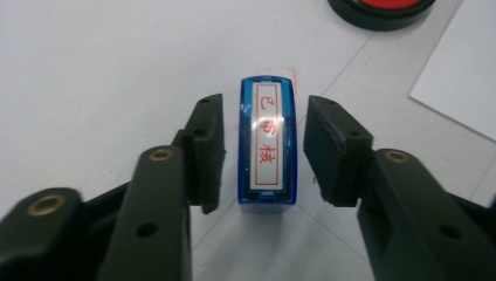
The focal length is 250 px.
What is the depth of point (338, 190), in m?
0.084
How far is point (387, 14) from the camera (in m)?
0.152
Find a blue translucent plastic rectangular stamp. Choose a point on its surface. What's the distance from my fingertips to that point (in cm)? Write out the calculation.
Where the fingertips would meet: at (259, 129), depth ≈ 10.8 cm
Blue translucent plastic rectangular stamp: at (267, 169), depth ≈ 9.3 cm
Forward = object depth − fingertip depth = 9.3 − 10.8 = -1.5 cm
Right of the fingertips ≈ 0.2 cm
Down from the fingertips ≈ 1.5 cm
Distance = √(forward² + right² + down²) = √((-1.5)² + 0.2² + 1.5²) = 2.1 cm
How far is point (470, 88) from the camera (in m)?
0.147
